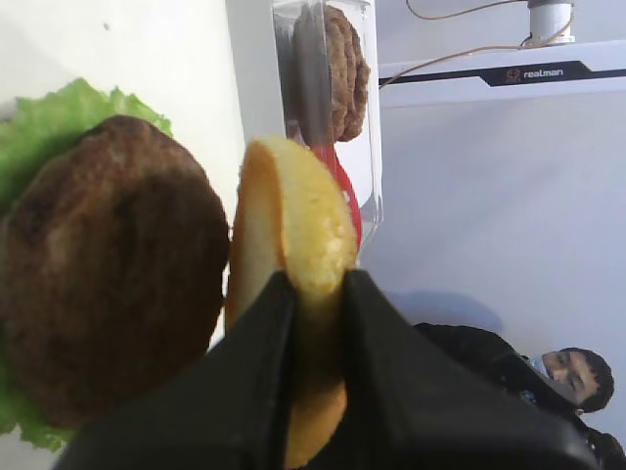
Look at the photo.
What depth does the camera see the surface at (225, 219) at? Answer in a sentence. In this image, the depth of the surface at (225, 219) is roughly 18.8 centimetres.
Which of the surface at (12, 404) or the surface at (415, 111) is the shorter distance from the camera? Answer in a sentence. Between the surface at (415, 111) and the surface at (12, 404), the nearer to the camera turns out to be the surface at (12, 404).
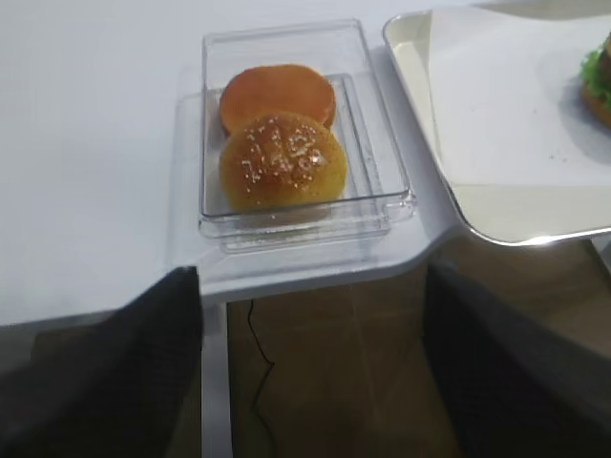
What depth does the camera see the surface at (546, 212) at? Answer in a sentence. In this image, the depth of the surface at (546, 212) is roughly 33.3 centimetres.
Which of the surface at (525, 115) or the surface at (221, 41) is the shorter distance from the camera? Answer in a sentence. Between the surface at (221, 41) and the surface at (525, 115), the nearer to the camera turns out to be the surface at (525, 115).
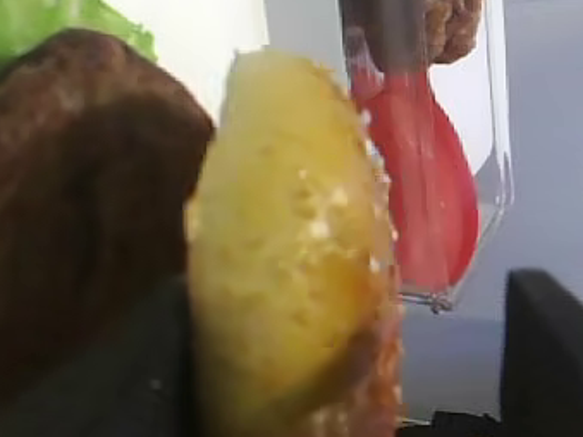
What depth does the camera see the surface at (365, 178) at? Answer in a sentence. In this image, the depth of the surface at (365, 178) is roughly 11.2 centimetres.
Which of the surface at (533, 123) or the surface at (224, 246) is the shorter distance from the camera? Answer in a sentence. Between the surface at (224, 246) and the surface at (533, 123), the nearer to the camera turns out to be the surface at (224, 246).
